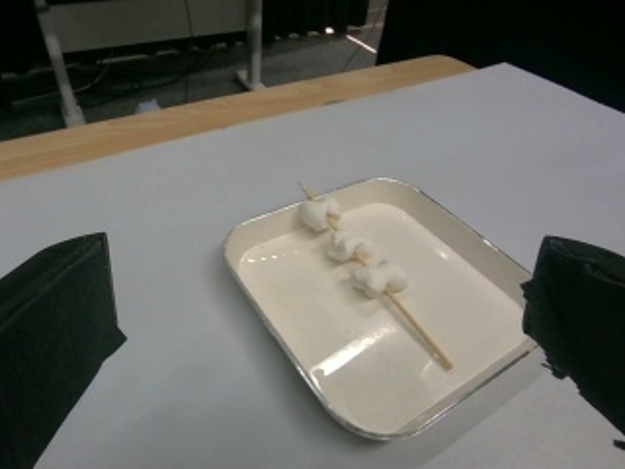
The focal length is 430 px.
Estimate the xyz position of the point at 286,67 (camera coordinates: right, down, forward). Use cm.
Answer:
(-12.8, -79.2, 200.4)

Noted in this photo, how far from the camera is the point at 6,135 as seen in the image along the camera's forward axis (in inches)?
55.68

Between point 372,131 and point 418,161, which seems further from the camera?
point 372,131

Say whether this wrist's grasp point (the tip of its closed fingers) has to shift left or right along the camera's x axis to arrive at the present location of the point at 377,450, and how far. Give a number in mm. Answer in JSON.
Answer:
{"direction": "right", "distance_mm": 28}

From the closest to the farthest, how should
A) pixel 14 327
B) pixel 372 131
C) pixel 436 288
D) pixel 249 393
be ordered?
pixel 14 327
pixel 249 393
pixel 436 288
pixel 372 131

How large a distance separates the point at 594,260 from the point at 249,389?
0.166 m

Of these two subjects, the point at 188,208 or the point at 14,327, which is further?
the point at 188,208

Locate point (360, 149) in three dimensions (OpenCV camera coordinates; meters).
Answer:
(0.041, -0.074, 0.375)

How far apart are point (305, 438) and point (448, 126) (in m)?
0.331

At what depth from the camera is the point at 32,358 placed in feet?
0.201

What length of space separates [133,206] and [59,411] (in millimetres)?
244

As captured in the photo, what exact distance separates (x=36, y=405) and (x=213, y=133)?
1.098 ft

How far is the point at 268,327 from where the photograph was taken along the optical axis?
0.689 ft

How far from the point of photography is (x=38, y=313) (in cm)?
6.2

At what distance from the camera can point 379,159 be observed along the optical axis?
14.40 inches

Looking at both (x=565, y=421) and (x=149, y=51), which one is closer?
(x=565, y=421)

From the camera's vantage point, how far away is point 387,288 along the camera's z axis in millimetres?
253

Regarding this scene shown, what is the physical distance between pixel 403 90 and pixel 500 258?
0.883ft

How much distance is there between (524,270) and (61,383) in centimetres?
25.0

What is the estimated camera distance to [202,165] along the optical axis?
0.335 meters

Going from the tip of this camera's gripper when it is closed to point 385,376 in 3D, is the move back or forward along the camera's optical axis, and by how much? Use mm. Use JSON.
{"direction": "forward", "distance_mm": 102}

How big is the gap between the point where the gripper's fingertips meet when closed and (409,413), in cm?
12.6

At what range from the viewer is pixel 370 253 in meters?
0.275

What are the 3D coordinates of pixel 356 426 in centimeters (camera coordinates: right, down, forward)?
(1.8, 8.1, 17.9)

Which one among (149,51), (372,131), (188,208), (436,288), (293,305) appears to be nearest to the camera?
(293,305)

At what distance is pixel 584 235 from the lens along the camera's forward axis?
31.8 centimetres

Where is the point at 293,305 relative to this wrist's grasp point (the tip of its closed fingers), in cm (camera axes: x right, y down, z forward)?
(-1.2, 3.3, 12.8)
